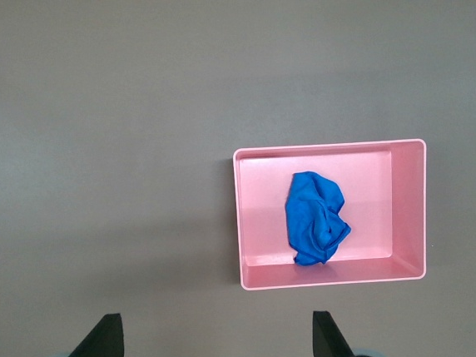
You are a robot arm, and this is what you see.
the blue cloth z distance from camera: 59.0 centimeters
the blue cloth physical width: 9.5 centimeters
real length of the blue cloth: 17.2 centimeters
